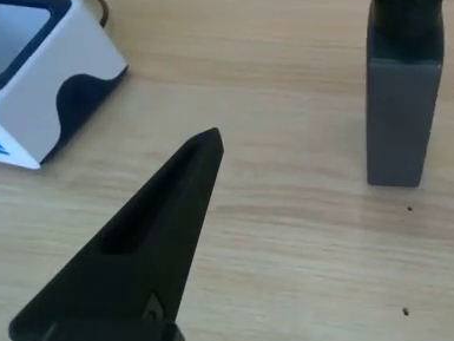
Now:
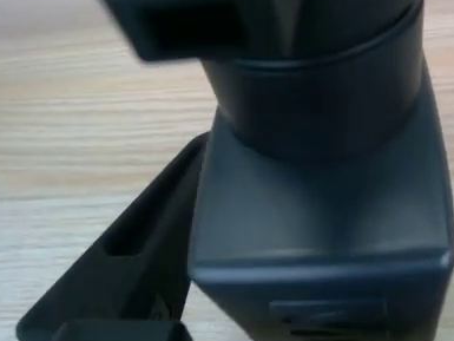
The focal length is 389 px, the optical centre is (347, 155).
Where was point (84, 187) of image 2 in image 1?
[247, 79]
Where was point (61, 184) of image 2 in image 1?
[233, 76]
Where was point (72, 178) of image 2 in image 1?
[239, 73]
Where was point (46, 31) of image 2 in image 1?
out of view
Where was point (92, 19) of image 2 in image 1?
out of view
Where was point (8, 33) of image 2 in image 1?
out of view
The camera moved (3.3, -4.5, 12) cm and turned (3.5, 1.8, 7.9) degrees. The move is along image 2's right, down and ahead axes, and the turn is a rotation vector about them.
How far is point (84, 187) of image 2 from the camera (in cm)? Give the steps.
Match in image 1: (247, 79)
Lens distortion: small
With the camera's turn undone = (247, 79) rotated by (-3.5, -1.8, -7.9) degrees = (227, 118)
Disparity in x = 227 - 84 = 143 px
Pixels from centre = 227 - 347 = -120 px
Depth = (focal length × move right - pixels from centre × move ahead) / disparity = (389 × 3.3 - (-120) × 12) / 143 = (1283.7 - (-1440)) / 143 = 2723.7 / 143 = 19.0 cm
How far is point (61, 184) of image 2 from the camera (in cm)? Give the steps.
Match in image 1: (233, 76)
Lens distortion: small
With the camera's turn undone = (233, 76) rotated by (-3.5, -1.8, -7.9) degrees = (213, 117)
Disparity in x = 213 - 61 = 152 px
Pixels from centre = 213 - 347 = -134 px
Depth = (focal length × move right - pixels from centre × move ahead) / disparity = (389 × 3.3 - (-134) × 12) / 152 = (1283.7 - (-1608)) / 152 = 2891.7 / 152 = 19.0 cm
